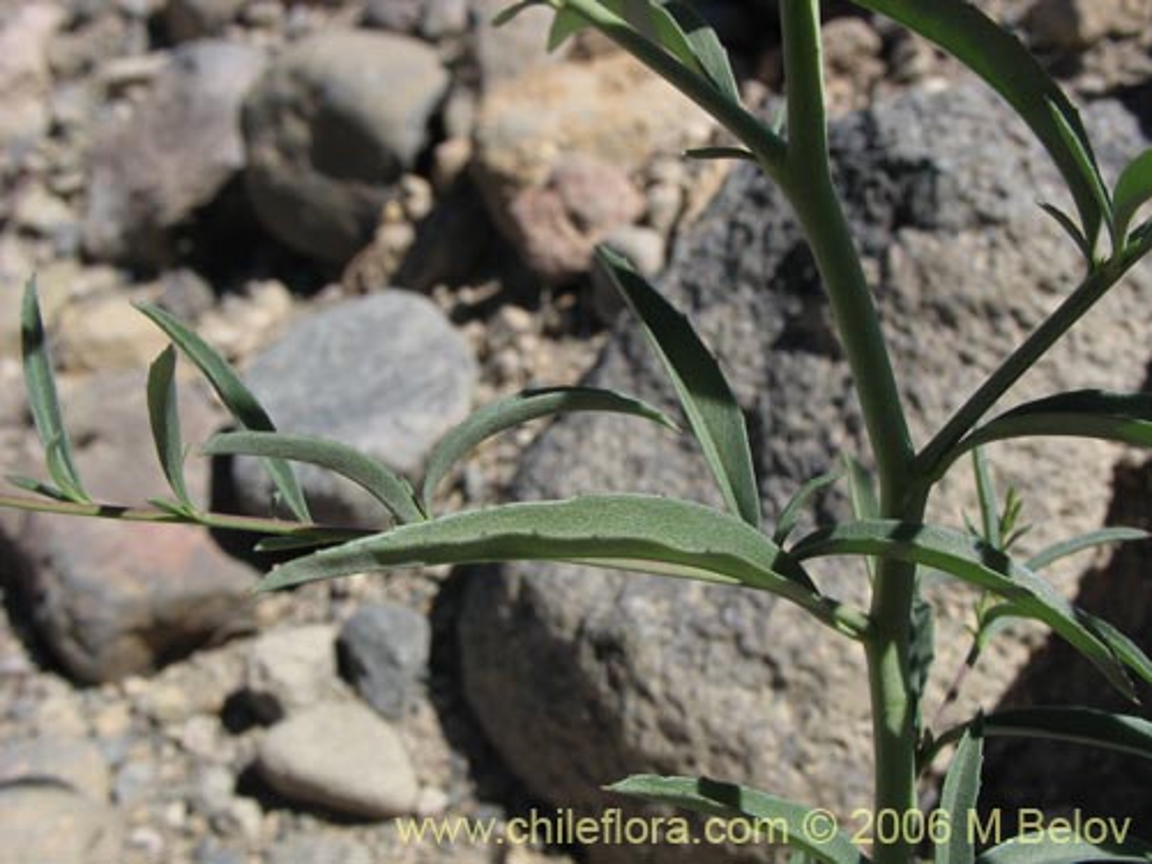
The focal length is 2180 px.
(1) Whats the length of the lance-shaped leaf at x=579, y=542
Use centimetres. A rough figure will do. Number only.
Solution: 7
(2) depth of the lance-shaped leaf at x=579, y=542
Use centimetres. A rough figure will do. Number only.
Solution: 27
(3) What's the distance to the plant stem at x=1017, y=367 from the camera position? Use centimetres. A rough figure will do. Number only.
Solution: 30
